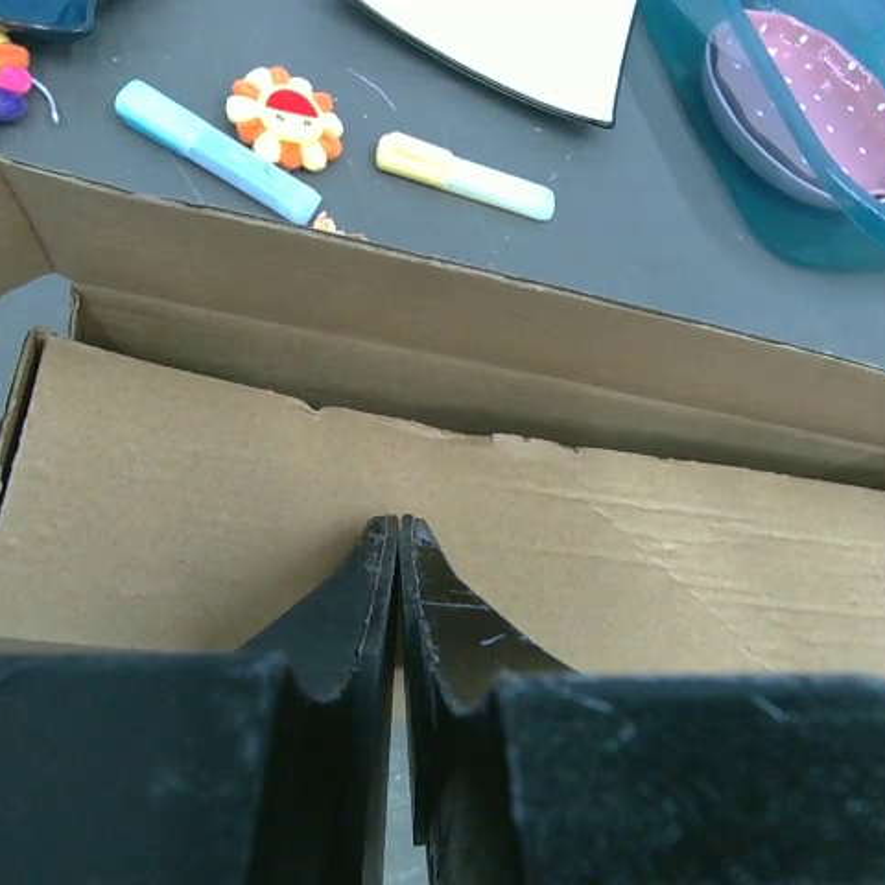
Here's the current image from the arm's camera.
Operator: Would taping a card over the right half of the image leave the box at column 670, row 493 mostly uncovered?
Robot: No.
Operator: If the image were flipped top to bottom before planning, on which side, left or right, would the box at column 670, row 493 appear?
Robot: Right.
